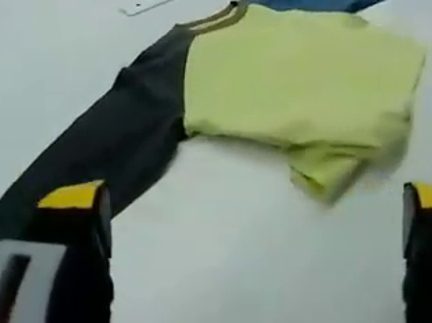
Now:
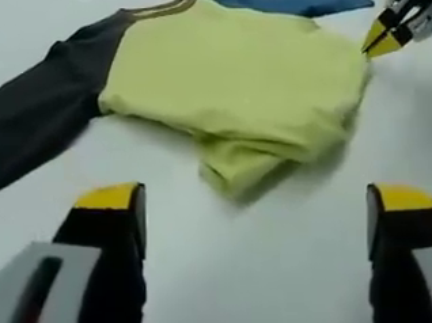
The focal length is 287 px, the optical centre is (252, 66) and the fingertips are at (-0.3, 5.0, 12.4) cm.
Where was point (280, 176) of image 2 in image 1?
[357, 176]
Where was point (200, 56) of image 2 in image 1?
[266, 66]
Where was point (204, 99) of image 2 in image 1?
[282, 110]
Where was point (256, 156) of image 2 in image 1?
[338, 160]
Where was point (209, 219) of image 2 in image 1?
[300, 221]
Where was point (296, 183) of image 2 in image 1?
[369, 181]
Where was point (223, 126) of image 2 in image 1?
[309, 137]
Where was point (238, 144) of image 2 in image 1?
[321, 151]
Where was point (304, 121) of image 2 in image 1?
[373, 121]
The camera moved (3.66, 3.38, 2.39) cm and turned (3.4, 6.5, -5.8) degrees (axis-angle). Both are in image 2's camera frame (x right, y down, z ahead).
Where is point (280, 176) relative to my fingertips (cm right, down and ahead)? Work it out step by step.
Match in image 1: (357, 176)
Lens distortion: too large to triangulate
Depth ≈ 22.0 cm
Right of the camera ≈ 2.3 cm
Down from the camera ≈ 9.0 cm
From the fingertips = (right, down, depth) - fingertips = (2.3, 9.0, 22.0) - (-0.3, 5.0, 12.4) = (2.6, 4.0, 9.6) cm
Between the fingers? no
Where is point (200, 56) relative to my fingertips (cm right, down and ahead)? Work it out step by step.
Match in image 1: (266, 66)
Lens distortion: small
Without the rotation = (266, 66) rotated by (-3.4, -6.5, 5.8) degrees = (233, 83)
Disparity in x = 233 - 200 = 33 px
Pixels from centre = 233 - 252 = -19 px
Depth = (focal length * move right - pixels from centre * move ahead) / disparity = (287 * 3.66 - (-19) * 2.39) / 33 = (1050.42 - (-45.41)) / 33 = 1095.83 / 33 = 33.2 cm
Right of the camera = (x - centre x) * depth / focal length = (200 - 252) * 33.2 / 287 = -6.0 cm
Down from the camera = (y - centre y) * depth / focal length = (56 - 66) * 33.2 / 287 = -1.2 cm
From the fingertips = (right, down, depth) - fingertips = (-6.0, -1.2, 33.2) - (-0.3, 5.0, 12.4) = (-5.7, -6.2, 20.8) cm
Between the fingers? no
